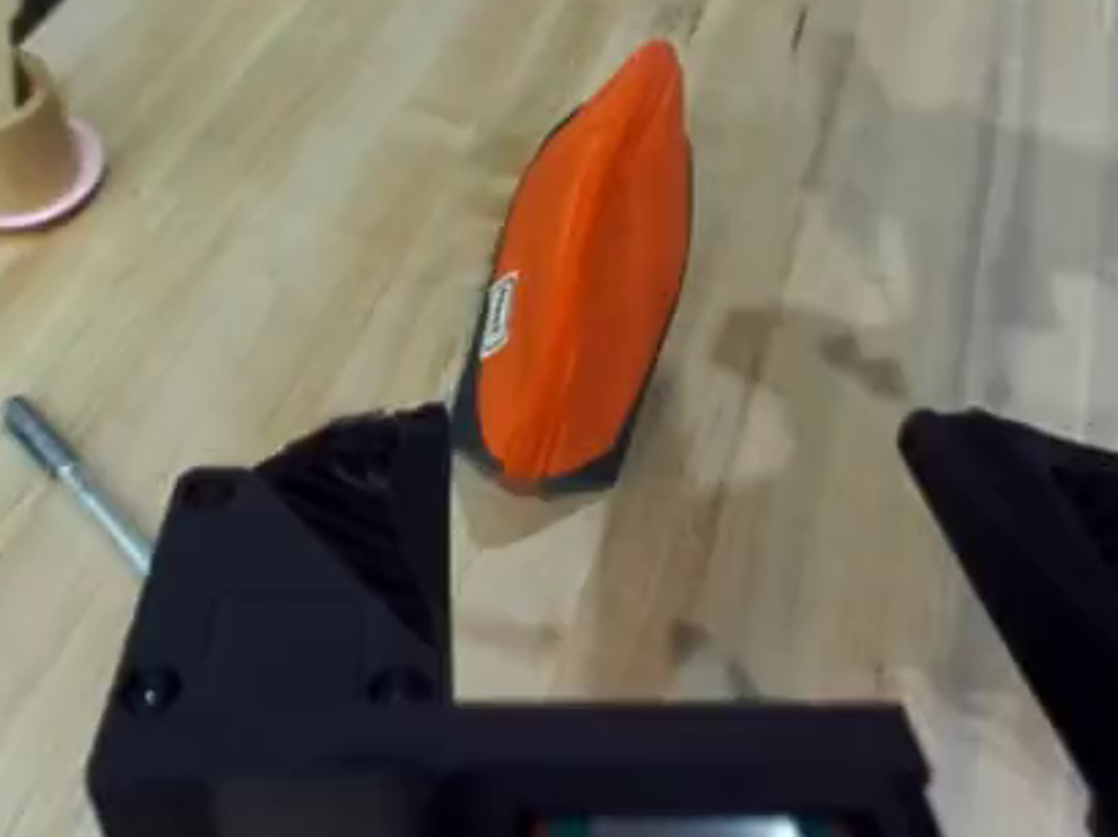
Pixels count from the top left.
<question>Measure the width of the bag located at <584, 265> from the image.
A. 6 centimeters B. 9 centimeters</question>
<answer>B</answer>
<question>Estimate the physical length of the bag located at <584, 265> from the picture.
A. 22 centimeters B. 13 centimeters C. 37 centimeters</question>
<answer>A</answer>
<question>Along the viewing direction, how far away is the bag located at <584, 265>?
A. 38 centimeters B. 74 centimeters</question>
<answer>A</answer>
